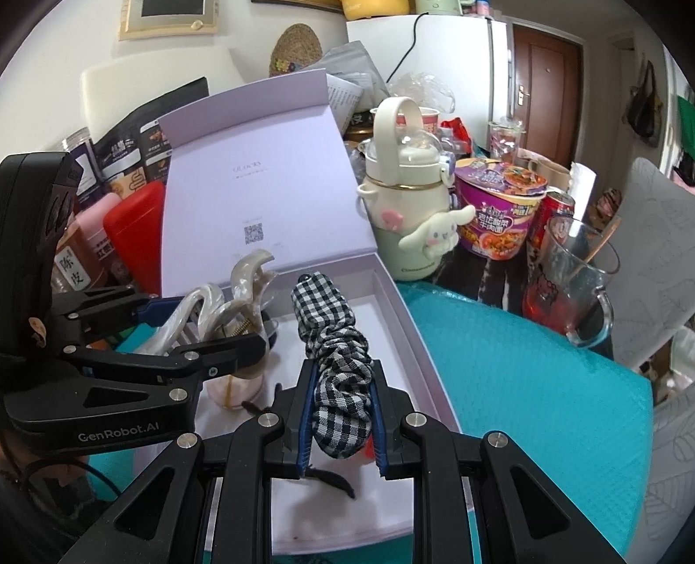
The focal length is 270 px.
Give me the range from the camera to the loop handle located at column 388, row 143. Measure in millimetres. 201 mm
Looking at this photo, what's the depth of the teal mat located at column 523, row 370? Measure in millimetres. 191 mm
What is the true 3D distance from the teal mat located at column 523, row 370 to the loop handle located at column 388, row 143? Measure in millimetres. 225 mm
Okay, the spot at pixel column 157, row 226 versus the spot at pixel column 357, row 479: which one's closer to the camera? the spot at pixel column 357, row 479
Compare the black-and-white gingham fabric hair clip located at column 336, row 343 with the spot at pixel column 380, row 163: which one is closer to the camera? the black-and-white gingham fabric hair clip located at column 336, row 343
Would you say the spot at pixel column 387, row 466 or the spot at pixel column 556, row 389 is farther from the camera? the spot at pixel column 556, row 389
